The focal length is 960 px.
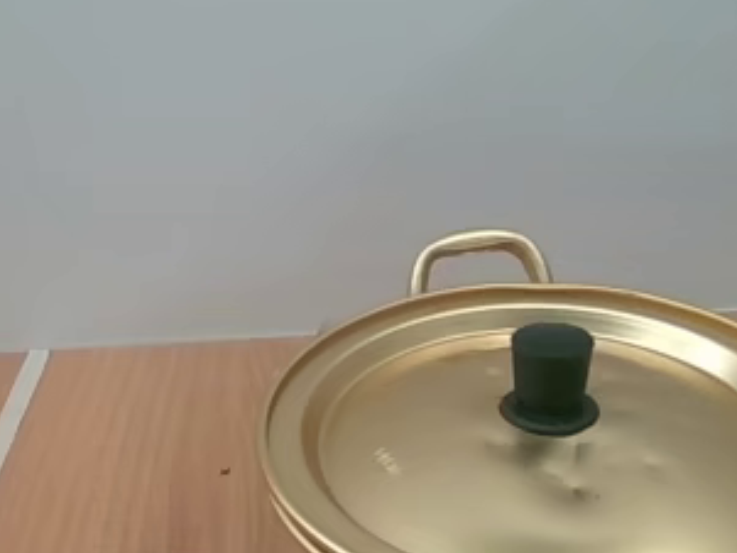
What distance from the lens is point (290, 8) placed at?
41.8cm

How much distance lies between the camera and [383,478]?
0.263m

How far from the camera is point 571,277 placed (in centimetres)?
48.9

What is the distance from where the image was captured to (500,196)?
0.466 m

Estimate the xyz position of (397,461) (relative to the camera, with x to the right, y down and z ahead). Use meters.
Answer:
(0.008, 0.052, 0.268)

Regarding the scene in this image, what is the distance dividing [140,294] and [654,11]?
0.885 feet

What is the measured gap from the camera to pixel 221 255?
0.471 metres

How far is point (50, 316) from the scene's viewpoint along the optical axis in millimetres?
480

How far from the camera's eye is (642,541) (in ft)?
0.773

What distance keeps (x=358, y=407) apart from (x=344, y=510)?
0.053 metres

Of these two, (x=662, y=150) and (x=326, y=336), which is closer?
(x=326, y=336)

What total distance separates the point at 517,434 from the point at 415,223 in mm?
213

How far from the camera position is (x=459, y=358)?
324 millimetres

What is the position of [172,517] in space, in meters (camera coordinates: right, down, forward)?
(-0.076, 0.094, 0.360)

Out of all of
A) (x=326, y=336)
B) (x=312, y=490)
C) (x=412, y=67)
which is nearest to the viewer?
(x=312, y=490)

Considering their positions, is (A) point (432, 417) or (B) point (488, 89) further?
(B) point (488, 89)

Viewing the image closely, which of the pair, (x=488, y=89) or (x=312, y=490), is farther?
(x=488, y=89)

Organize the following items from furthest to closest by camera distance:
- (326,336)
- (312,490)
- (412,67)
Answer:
(412,67) → (326,336) → (312,490)

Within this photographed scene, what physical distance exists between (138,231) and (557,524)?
11.23 inches

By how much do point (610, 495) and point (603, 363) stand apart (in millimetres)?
70

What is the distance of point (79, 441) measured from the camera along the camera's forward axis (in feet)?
1.341

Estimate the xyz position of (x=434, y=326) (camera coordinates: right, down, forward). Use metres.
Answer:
(0.022, 0.018, 0.339)

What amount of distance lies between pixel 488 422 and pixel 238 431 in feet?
0.544
